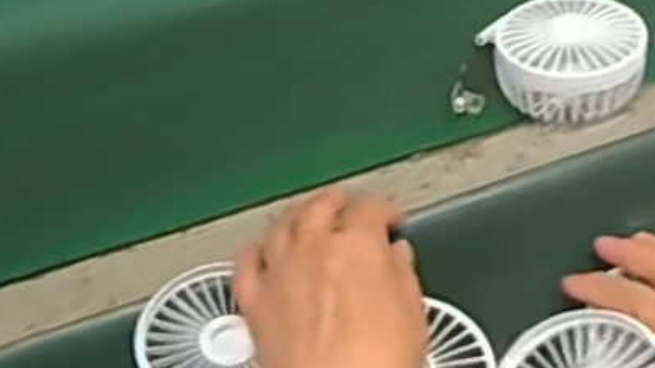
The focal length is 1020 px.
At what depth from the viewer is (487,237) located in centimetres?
53.9

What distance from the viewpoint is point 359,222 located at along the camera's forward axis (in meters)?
0.49

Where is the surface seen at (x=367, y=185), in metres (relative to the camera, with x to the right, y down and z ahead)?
(0.023, 0.001, 0.573)

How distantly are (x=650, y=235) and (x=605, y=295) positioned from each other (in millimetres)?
50

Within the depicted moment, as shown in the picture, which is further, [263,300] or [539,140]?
[539,140]

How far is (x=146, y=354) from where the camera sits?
0.51 m

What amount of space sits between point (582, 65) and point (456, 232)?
12.5 cm

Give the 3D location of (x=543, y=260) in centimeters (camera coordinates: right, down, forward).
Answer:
(11.5, 4.1, 53.4)

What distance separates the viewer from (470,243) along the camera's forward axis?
0.54 metres

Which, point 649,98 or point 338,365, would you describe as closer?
point 338,365

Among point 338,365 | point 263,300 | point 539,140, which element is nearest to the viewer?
point 338,365

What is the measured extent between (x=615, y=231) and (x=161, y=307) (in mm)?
243

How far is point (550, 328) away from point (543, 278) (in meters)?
0.04

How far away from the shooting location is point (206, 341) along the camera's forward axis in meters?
0.52

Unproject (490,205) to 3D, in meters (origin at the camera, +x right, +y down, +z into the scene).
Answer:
(0.089, 0.011, 0.550)

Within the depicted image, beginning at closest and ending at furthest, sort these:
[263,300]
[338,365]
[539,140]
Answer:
[338,365] < [263,300] < [539,140]

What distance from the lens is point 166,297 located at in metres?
0.53

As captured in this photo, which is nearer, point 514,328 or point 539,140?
point 514,328

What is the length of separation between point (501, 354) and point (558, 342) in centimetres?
2.9

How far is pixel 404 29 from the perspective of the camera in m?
0.91

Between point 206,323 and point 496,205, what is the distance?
0.17 metres

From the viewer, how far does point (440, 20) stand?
0.92 meters

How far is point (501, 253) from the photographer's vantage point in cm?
53.5
